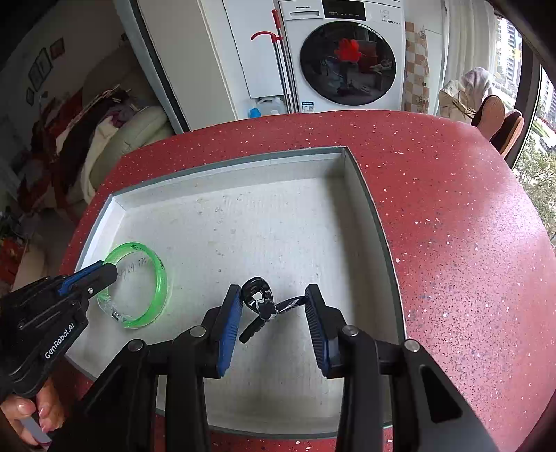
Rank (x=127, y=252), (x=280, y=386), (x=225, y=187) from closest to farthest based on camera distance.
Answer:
(x=280, y=386), (x=127, y=252), (x=225, y=187)

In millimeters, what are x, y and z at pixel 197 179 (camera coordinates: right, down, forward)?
(-78, -60, 208)

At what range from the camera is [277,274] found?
0.507ft

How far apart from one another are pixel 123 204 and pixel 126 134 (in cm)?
70.5

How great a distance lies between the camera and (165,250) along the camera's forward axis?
18.7 cm

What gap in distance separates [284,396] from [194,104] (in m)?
1.049

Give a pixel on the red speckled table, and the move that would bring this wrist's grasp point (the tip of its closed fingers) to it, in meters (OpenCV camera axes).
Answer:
[452, 226], offset (0.167, -0.047, 0.017)

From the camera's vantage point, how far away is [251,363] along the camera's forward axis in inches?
4.80

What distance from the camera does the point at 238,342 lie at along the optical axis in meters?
0.131

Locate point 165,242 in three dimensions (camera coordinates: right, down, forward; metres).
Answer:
(-0.105, 0.005, 0.193)

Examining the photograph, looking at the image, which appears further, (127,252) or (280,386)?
(127,252)

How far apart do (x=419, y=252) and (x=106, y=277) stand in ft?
0.862

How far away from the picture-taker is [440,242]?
14.2 centimetres

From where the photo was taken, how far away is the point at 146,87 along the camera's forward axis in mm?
826

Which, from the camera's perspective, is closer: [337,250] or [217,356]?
[217,356]

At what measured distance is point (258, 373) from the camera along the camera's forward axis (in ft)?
0.387

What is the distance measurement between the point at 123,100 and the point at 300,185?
3.923 feet

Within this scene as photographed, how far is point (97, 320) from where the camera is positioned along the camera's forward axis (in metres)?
0.157
